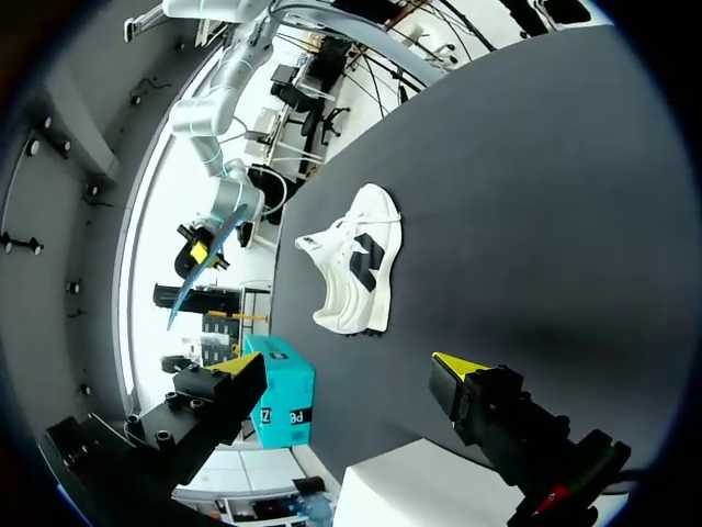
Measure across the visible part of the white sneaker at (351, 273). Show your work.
True size ~ 21.1 cm
Edges: (346, 214), (357, 332)
Size in pixels = sqrt((357 - 346)**2 + (332 - 214)**2) = 119 px
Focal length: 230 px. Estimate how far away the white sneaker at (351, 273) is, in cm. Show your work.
Depth = focal length * true size / size in pixels = 230 * 21.1 / 119 = 40.8 cm
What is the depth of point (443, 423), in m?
0.26
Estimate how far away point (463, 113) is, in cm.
30.1
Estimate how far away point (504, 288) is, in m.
0.24
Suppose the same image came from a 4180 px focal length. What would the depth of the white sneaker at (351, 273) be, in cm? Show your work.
Depth = focal length * true size / size in pixels = 4180 * 21.1 / 119 = 741.2 cm
